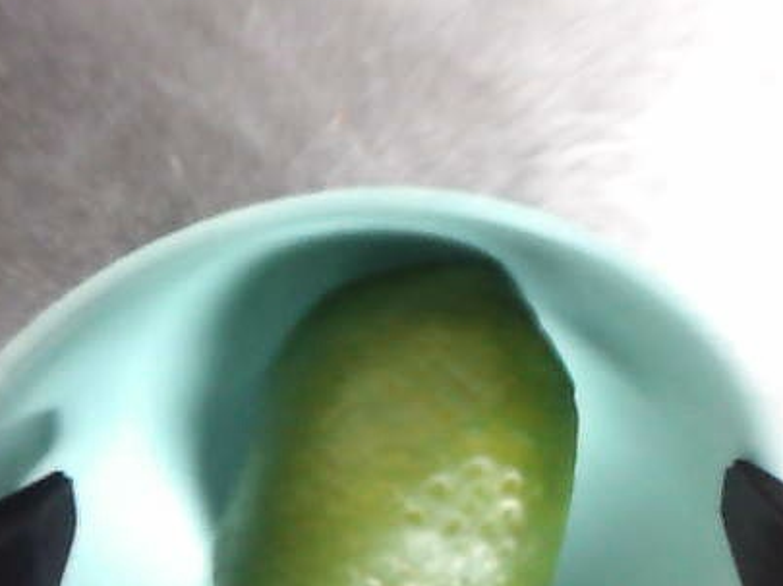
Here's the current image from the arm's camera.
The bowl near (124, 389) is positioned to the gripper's left.
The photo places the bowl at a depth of 156 mm.
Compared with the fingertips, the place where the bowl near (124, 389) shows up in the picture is higher.
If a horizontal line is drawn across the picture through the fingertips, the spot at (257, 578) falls below it.
